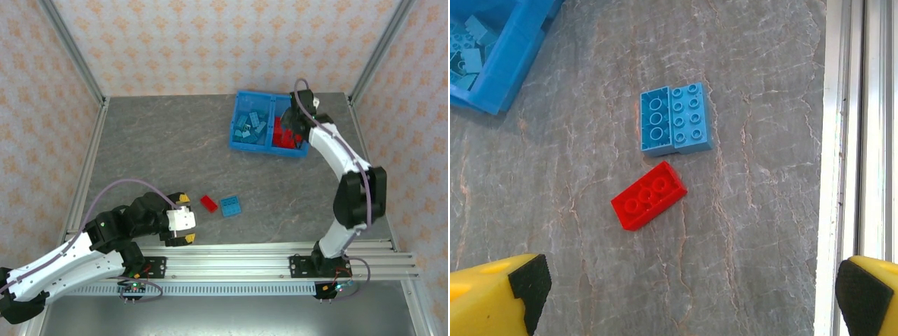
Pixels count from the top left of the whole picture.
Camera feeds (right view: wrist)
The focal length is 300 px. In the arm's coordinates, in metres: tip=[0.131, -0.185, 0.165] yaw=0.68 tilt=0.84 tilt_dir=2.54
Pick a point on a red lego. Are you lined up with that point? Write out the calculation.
Red lego: at (648, 195)
Where the gripper would land if lowered vertically: (757, 266)
Gap right in the picture ≈ -0.093 m
Gap up in the picture ≈ 0.062 m
Picture right, in the arm's axes = (cos(yaw), sin(yaw)) = (cos(0.68), sin(0.68)) = (0.778, 0.629)
Picture up, in the arm's axes = (-sin(yaw), cos(yaw)) = (-0.629, 0.778)
Move = gap right × picture right + gap up × picture up = -0.093 × (0.778, 0.629) + 0.062 × (-0.629, 0.778) = (-0.111, -0.010) m
New position = tip + move = (0.131, -0.185) + (-0.111, -0.010) = (0.020, -0.195) m
Distance to move = √((-0.111)² + (-0.010)²) = 0.111 m
Lined up (within 0.02 m)? 0.111 ≥ 0.02, so no
